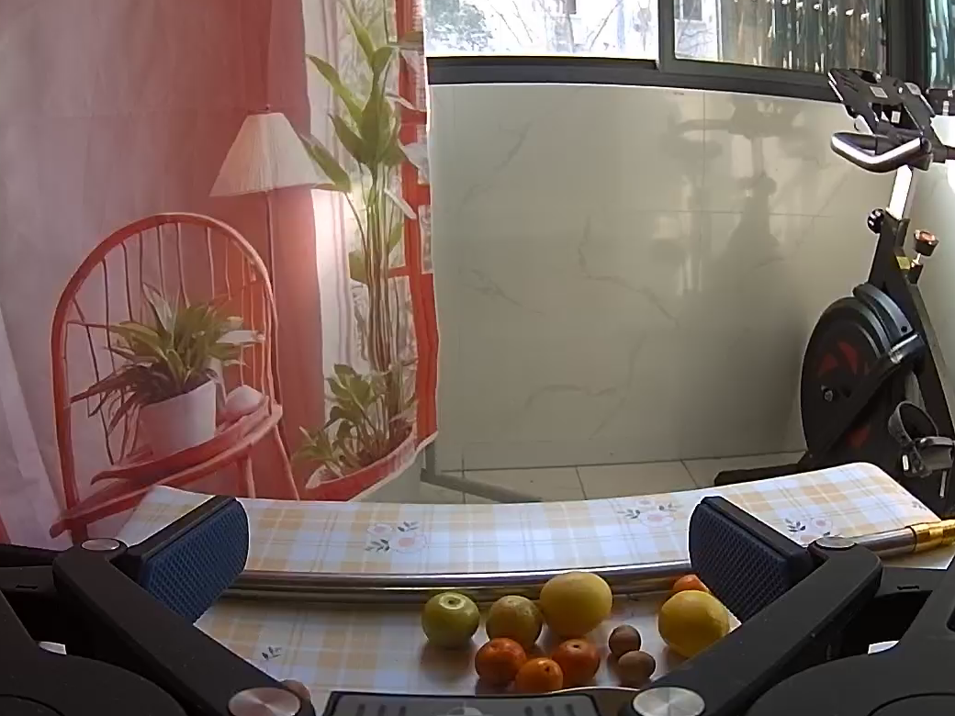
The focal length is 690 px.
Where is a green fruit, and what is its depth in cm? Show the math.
Position in the image: (450, 617)
Endpoints: (421, 619), (479, 619)
Apparent size = 479 − 421 = 58 px
Actual size ≈ 4.7 cm
Distance = focal length × actual size / apparent size = 690 × 4.7 / 58 = 55.9 cm
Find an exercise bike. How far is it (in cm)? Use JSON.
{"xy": [873, 388], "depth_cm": 124.2}
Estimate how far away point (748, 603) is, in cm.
10.3
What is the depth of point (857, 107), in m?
1.18
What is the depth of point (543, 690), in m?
0.46
